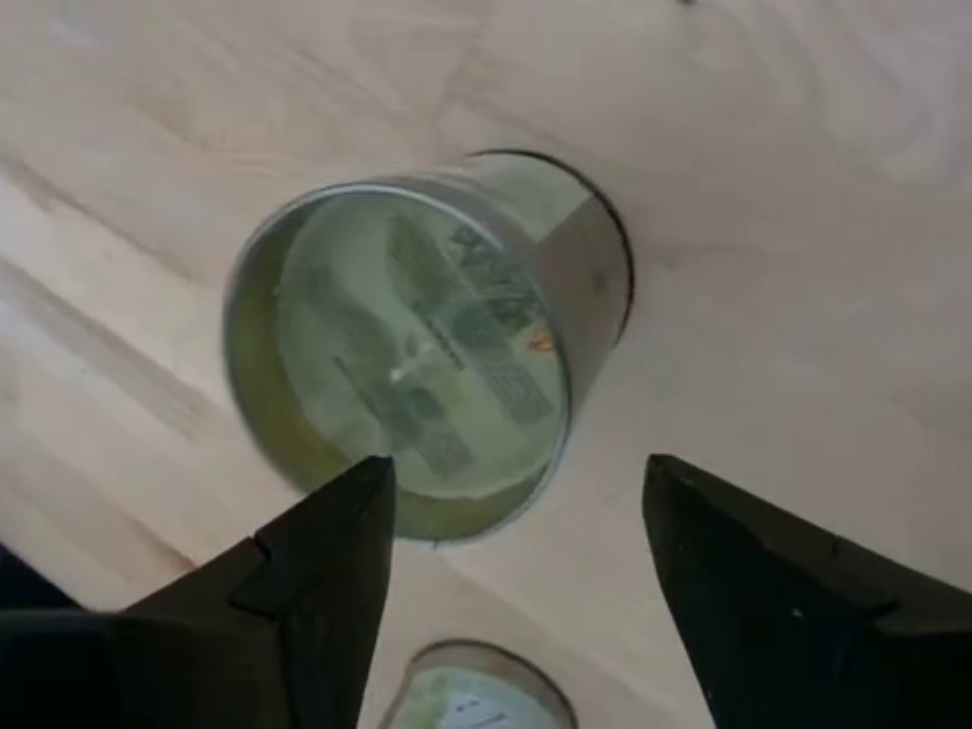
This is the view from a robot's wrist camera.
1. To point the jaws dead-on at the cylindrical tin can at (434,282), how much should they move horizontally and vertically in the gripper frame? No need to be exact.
left: 14 mm and up: 25 mm
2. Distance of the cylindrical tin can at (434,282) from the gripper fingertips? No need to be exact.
49 mm
